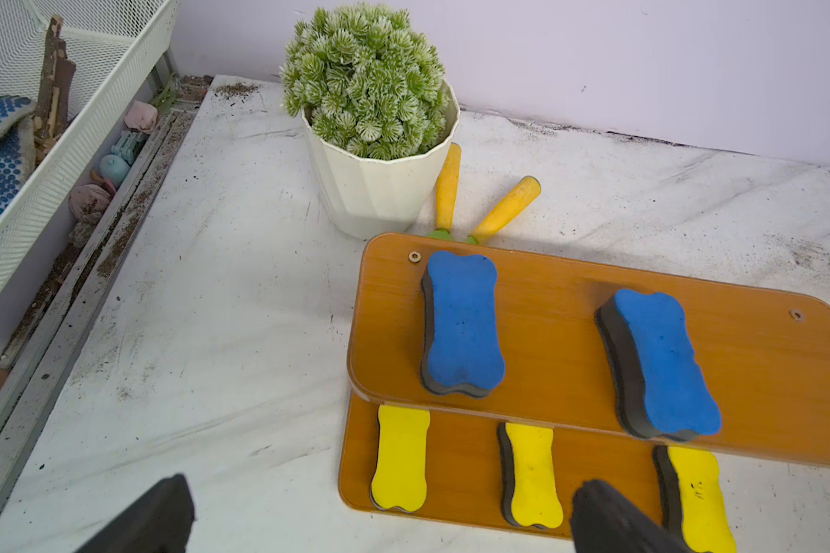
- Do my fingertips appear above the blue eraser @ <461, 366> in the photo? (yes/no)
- No
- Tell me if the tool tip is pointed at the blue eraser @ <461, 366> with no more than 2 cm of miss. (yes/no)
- No
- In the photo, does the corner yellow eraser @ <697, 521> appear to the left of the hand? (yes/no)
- No
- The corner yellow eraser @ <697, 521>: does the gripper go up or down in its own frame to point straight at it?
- Down
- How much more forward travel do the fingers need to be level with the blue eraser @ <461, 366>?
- 3.4 in
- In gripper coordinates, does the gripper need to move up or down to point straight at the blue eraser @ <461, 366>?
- Down
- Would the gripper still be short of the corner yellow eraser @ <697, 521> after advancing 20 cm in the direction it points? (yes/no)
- No
